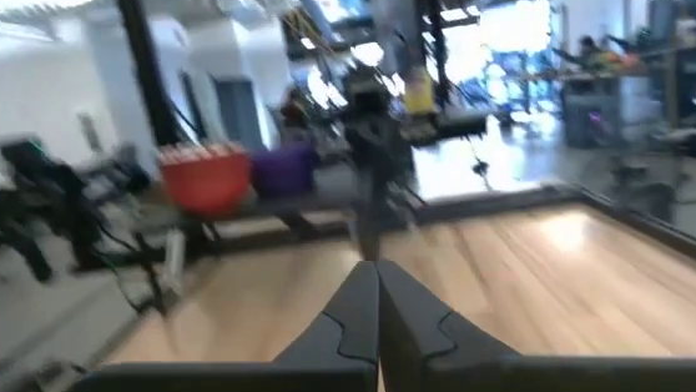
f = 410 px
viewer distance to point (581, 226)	64cm
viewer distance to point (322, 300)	55cm
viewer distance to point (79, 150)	445cm
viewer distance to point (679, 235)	53cm
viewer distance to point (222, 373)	3cm
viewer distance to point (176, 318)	56cm
